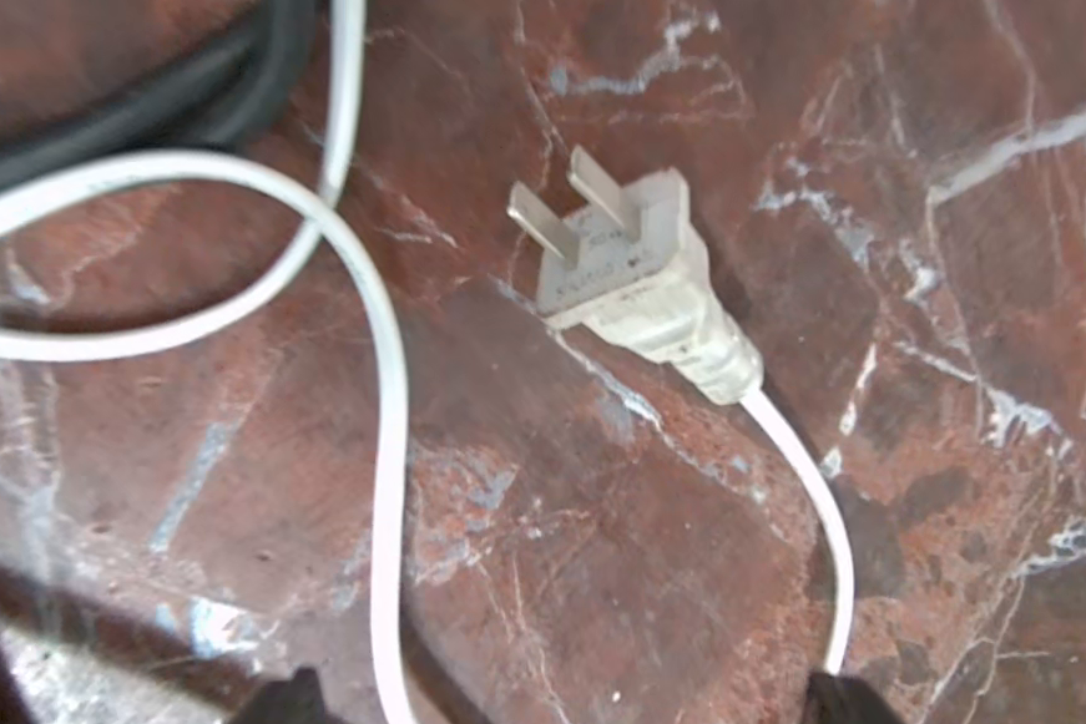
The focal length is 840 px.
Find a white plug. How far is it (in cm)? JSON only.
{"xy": [626, 279], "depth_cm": 13.4}
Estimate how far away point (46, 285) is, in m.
0.127
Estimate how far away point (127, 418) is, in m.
0.133
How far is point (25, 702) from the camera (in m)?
0.135
